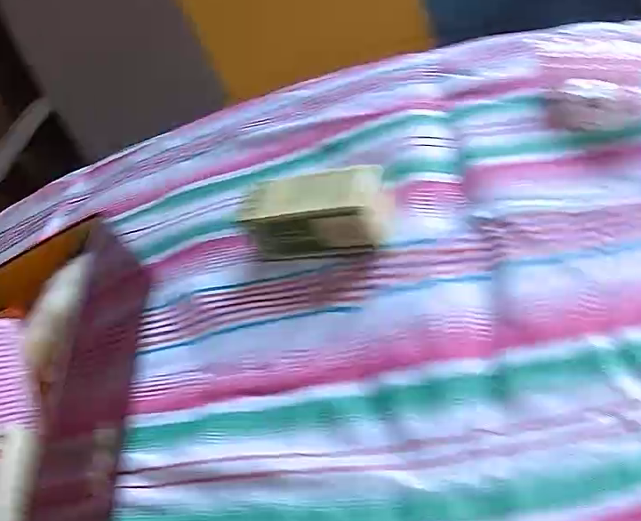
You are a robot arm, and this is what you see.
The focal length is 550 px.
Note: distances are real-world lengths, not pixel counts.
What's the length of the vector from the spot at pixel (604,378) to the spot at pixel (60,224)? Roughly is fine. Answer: 0.40 m
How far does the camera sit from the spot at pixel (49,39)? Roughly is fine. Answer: 0.93 m
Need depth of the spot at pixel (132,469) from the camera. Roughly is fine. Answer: 0.21 m
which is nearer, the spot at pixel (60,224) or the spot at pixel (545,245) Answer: the spot at pixel (545,245)
